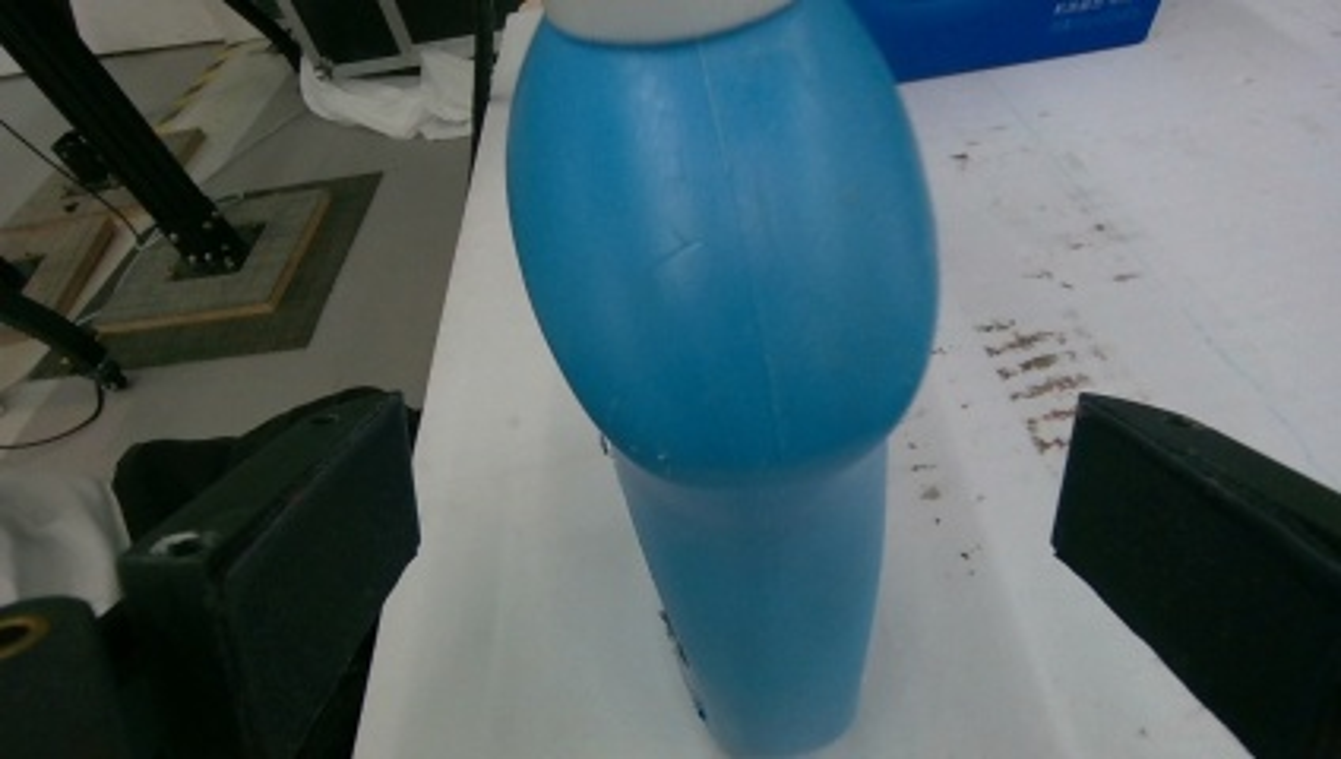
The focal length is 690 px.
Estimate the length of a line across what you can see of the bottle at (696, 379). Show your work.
Actual size ≈ 4.1 cm
Edge pixels: (567, 379), (918, 379)
Size in the image = 918 - 567 = 351 px
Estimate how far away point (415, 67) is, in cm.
181.4
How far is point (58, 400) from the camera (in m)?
1.304
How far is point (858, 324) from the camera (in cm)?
7.5
